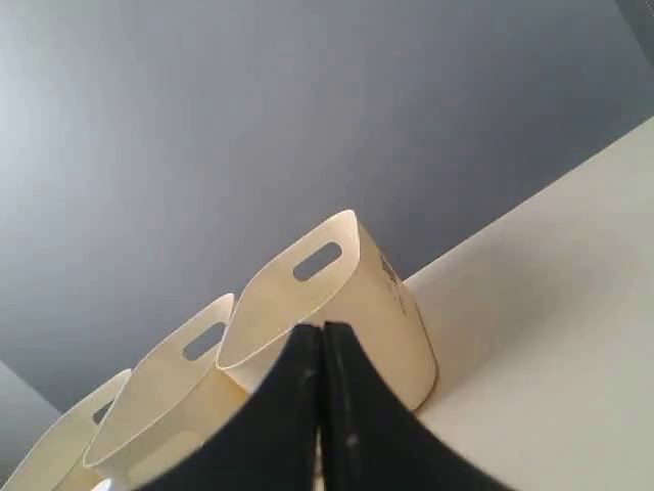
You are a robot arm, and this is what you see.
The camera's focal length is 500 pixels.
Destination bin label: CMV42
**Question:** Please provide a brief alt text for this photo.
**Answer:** A tilted view past a dark gripper shows a row of cream containers with handle slots on a pale surface against a grey background.

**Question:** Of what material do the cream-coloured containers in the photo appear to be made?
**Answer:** They appear to be made of a thin, smooth, plastic-like material.

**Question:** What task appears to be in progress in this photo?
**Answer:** Possibly handling or sorting items into containers

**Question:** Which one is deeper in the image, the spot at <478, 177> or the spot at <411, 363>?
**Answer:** The spot at <478, 177>

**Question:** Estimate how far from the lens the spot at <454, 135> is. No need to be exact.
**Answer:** 928mm

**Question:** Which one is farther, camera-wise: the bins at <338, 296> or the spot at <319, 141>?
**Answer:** The spot at <319, 141>

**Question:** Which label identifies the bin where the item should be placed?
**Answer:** CMV42

